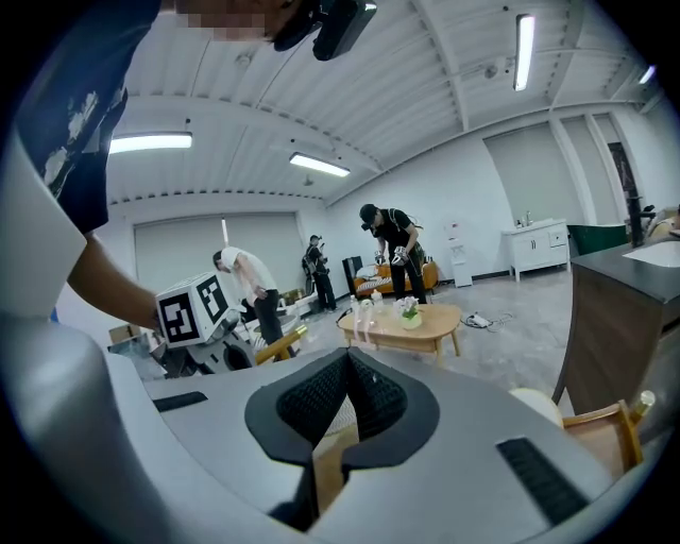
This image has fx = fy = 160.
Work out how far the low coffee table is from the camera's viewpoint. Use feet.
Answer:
2.9 ft.
